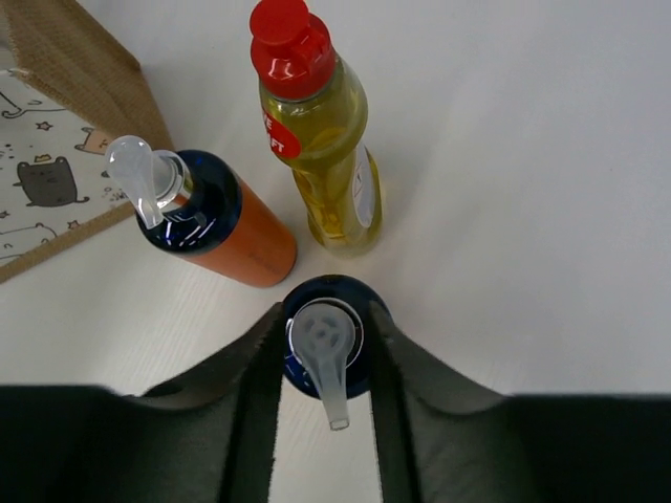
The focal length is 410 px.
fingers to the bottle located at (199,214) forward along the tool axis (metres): 0.060
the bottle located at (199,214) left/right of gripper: left
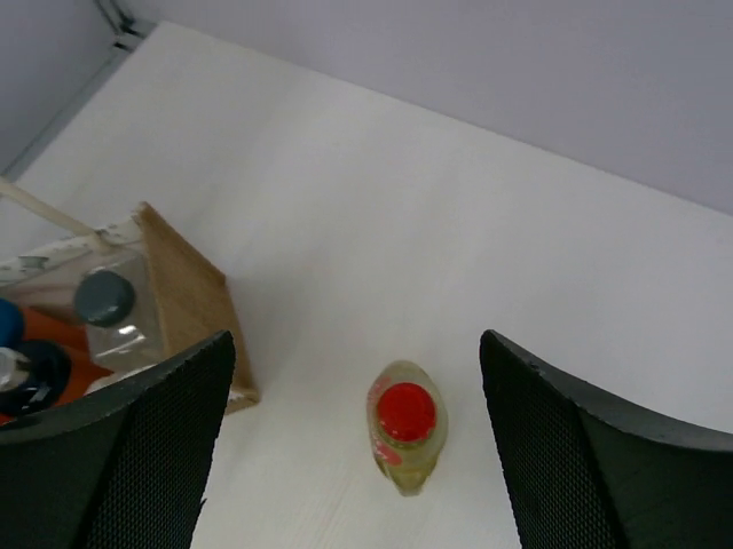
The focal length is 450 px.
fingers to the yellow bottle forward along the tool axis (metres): 0.011
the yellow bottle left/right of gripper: right
